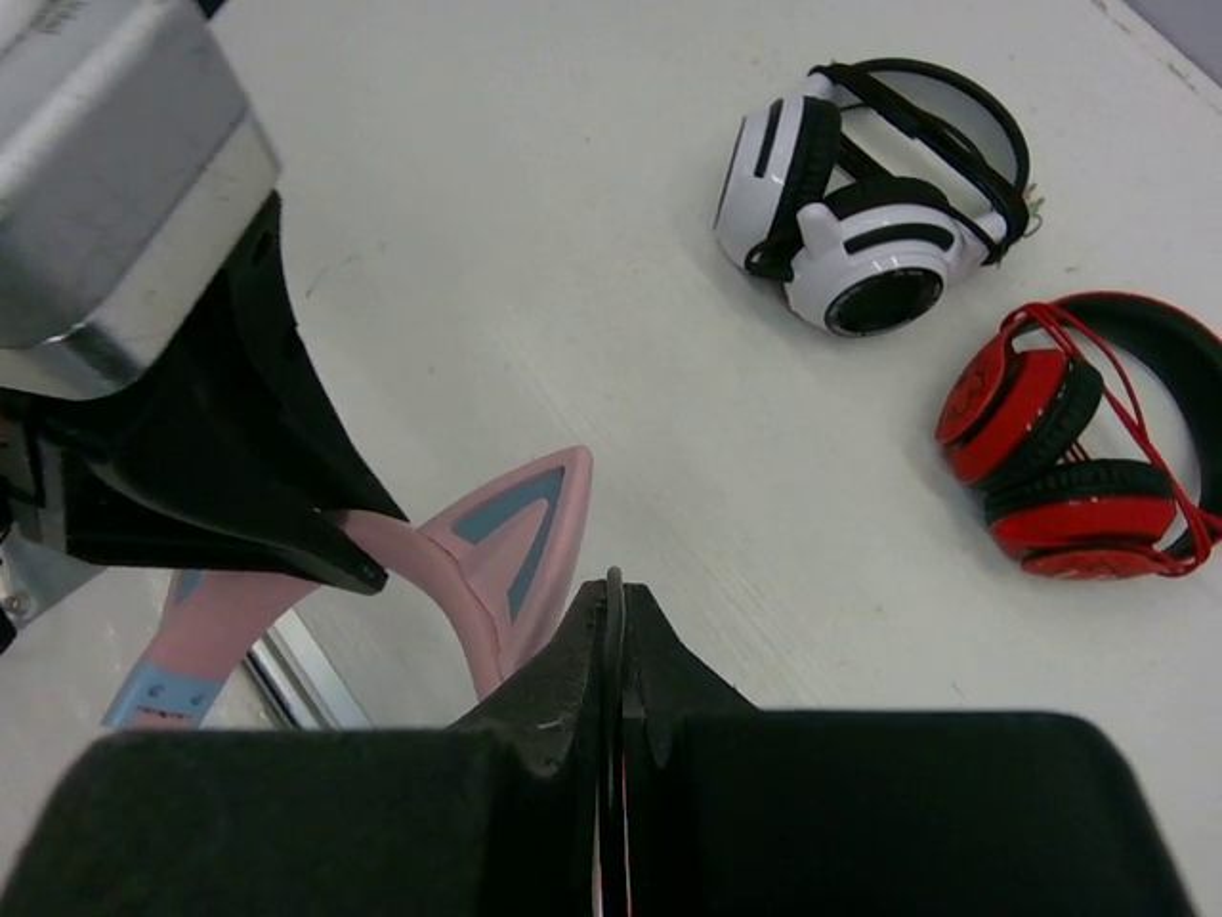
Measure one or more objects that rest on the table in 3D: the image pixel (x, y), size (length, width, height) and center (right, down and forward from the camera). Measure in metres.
1. white black headphones: [856, 249], [0.207, 0.151, 0.098], [0.164, -0.163, 0.435] m

